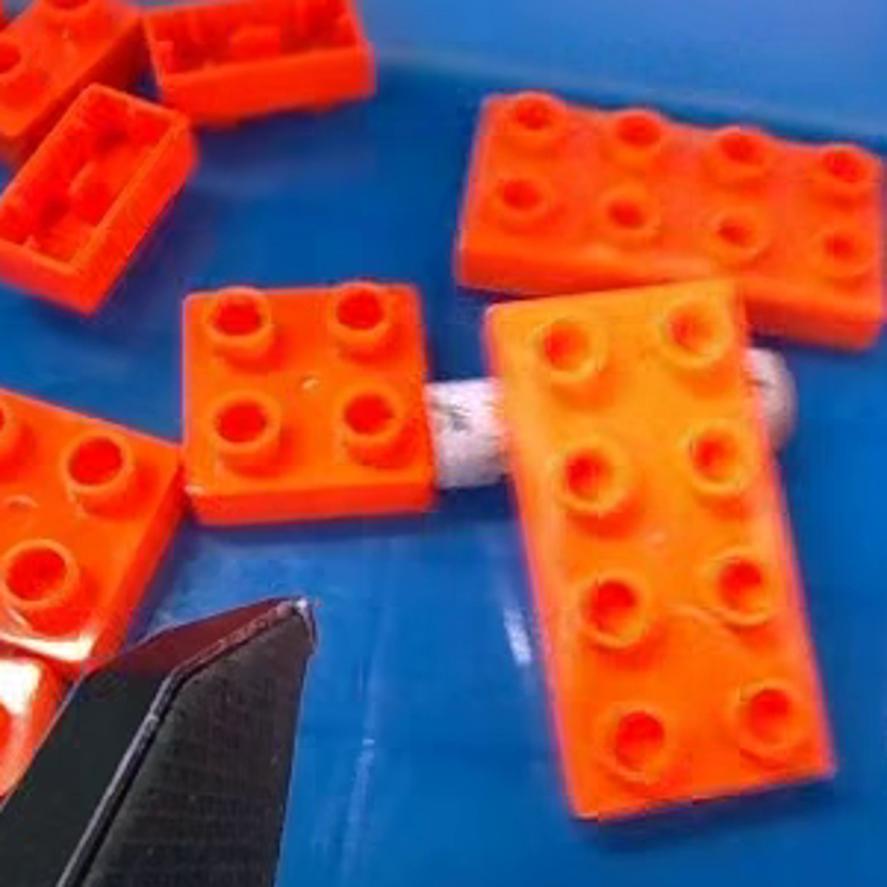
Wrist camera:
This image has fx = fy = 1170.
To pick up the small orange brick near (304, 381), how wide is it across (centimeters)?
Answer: Approximately 3.2 cm.
